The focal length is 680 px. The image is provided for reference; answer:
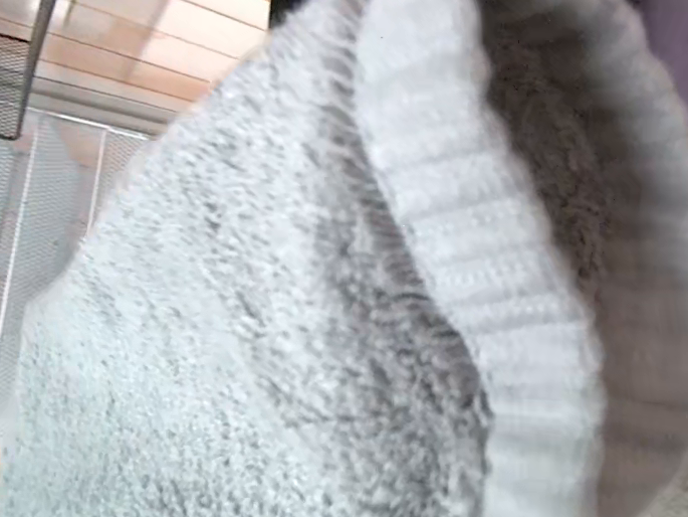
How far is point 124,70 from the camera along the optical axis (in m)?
0.913

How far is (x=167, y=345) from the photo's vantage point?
168 mm

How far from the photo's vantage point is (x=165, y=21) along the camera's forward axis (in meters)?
0.824

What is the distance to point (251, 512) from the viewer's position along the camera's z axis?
0.469 feet

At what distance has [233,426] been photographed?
0.470ft

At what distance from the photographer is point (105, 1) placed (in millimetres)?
799

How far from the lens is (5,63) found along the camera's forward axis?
802mm

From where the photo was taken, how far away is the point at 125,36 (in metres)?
0.853
